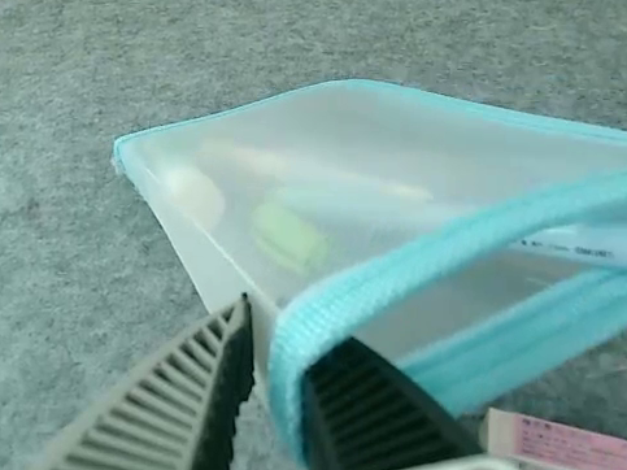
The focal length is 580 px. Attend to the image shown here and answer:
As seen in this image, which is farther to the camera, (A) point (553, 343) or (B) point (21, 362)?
(B) point (21, 362)

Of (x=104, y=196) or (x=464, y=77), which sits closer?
(x=104, y=196)

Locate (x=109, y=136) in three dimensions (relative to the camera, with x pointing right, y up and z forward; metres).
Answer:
(-0.108, 0.052, 0.310)

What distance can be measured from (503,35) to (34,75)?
27.9 centimetres

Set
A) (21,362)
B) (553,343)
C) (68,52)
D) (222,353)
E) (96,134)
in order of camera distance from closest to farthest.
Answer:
1. (222,353)
2. (553,343)
3. (21,362)
4. (96,134)
5. (68,52)

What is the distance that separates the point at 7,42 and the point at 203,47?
5.11 inches

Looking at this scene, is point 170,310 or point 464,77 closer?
point 170,310

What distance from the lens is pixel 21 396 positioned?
0.221 metres

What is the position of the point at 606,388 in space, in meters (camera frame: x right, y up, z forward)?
(0.103, -0.054, 0.209)

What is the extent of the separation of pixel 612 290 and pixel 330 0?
306 millimetres

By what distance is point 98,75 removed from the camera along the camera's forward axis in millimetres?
344

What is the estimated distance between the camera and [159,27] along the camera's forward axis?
372mm

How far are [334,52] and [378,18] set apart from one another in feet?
0.143

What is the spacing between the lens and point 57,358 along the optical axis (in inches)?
9.07

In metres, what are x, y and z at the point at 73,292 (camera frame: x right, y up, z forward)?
(-0.101, -0.024, 0.249)

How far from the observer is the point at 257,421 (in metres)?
0.210

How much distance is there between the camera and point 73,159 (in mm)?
301

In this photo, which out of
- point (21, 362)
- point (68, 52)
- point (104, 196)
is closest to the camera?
point (21, 362)

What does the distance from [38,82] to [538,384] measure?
311mm

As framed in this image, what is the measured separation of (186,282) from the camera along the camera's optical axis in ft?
0.817

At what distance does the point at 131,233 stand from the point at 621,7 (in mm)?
314

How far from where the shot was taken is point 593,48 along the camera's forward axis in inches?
12.96

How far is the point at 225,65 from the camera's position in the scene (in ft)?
1.122
